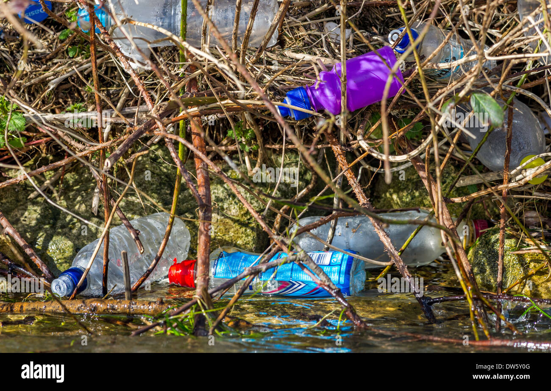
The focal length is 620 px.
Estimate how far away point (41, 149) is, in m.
0.806
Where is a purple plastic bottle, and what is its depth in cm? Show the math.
Location: (357, 86)
Edge pixels: (280, 111), (399, 69)
Span in the image = √((399 − 280)² + (111 − 69)²) = 126 px
True span ≈ 12.5 cm
Distance = focal length × true span ÷ span in the image = 620 × 12.5 ÷ 126 = 61.5 cm
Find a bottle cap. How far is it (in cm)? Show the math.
Location: (69, 282)
Edge pixels: (51, 291), (84, 273)
Span in the image = √((84 − 51)² + (291 − 273)²) = 38 px
True span ≈ 3.6 cm
Distance = focal length × true span ÷ span in the image = 620 × 3.6 ÷ 38 = 58.7 cm
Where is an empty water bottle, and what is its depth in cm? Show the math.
Location: (398, 235)
Edge pixels: (290, 230), (477, 237)
Span in the image = √((477 − 290)² + (237 − 230)²) = 187 px
True span ≈ 23.9 cm
Distance = focal length × true span ÷ span in the image = 620 × 23.9 ÷ 187 = 79.2 cm
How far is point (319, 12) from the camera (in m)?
0.761
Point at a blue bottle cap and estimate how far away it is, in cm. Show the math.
Location: (297, 102)
Edge pixels: (290, 116), (304, 88)
Span in the image = √((304 − 290)² + (116 − 88)²) = 31 px
True span ≈ 3.1 cm
Distance = focal length × true span ÷ span in the image = 620 × 3.1 ÷ 31 = 62.0 cm
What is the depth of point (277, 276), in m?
0.662
